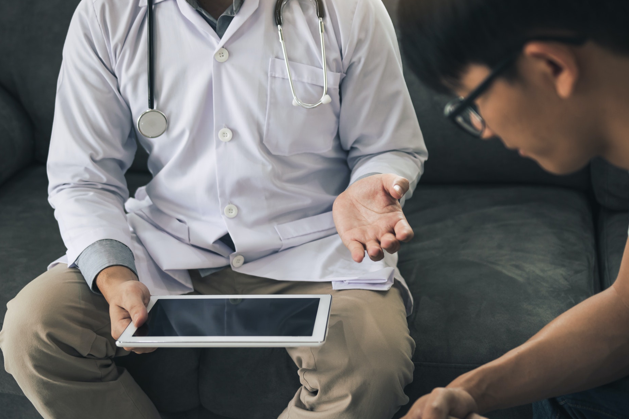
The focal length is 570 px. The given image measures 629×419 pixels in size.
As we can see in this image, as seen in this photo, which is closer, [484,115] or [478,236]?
[484,115]

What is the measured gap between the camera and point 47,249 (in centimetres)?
141

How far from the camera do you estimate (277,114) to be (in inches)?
45.4

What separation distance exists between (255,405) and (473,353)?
447 millimetres

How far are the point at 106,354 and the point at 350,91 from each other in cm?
71

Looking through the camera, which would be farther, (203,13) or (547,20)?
(203,13)

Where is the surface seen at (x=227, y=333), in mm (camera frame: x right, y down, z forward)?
(-140, 200, 924)

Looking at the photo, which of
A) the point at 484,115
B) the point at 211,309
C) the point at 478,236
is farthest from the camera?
the point at 478,236

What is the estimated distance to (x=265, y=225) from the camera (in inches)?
47.4

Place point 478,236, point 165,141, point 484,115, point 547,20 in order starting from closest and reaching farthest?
point 547,20 < point 484,115 < point 165,141 < point 478,236

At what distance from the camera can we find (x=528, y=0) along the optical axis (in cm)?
51

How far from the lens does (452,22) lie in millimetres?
553

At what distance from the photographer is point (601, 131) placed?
60 centimetres

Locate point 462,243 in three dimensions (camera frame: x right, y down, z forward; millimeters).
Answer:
(363, 84, 1394)

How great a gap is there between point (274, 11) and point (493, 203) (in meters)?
0.81

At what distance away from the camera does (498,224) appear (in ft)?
4.77

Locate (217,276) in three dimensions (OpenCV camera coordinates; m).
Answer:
(-0.21, 0.14, 1.21)

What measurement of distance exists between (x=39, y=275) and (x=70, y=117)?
0.38m

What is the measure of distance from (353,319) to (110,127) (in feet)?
2.14

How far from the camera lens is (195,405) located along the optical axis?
47.9 inches

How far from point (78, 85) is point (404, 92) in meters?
0.68

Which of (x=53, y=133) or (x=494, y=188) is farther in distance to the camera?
(x=494, y=188)

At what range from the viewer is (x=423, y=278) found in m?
1.27
